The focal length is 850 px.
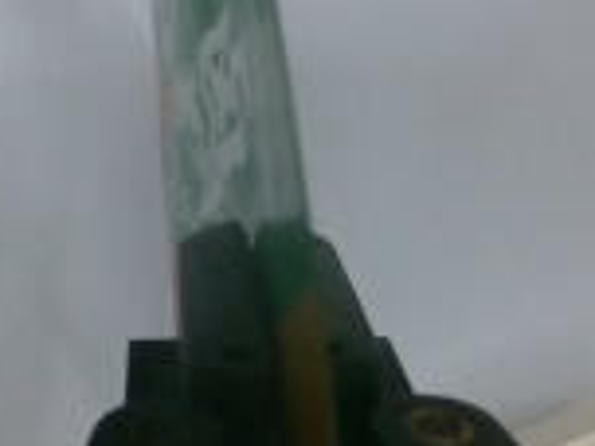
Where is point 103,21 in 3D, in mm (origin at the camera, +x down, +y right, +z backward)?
(-71, -69, -296)

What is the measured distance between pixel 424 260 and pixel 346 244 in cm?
2.7

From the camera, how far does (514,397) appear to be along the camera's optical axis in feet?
1.002

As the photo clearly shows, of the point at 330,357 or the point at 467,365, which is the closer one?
the point at 330,357

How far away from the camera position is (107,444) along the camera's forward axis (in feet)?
0.227

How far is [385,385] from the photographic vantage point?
0.085 m

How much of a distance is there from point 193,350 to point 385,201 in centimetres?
22.3

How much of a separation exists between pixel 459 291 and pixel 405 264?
0.021 meters

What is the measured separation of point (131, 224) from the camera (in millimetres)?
295

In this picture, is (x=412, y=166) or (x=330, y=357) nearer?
(x=330, y=357)

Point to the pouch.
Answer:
(221, 68)

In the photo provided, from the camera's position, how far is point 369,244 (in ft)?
0.992

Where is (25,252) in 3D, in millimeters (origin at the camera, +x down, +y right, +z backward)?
(10, -97, -292)

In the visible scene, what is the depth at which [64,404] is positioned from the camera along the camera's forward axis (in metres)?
0.293

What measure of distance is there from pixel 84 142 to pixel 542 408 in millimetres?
184

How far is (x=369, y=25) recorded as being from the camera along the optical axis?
0.996 feet

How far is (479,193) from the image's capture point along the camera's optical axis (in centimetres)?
30.6
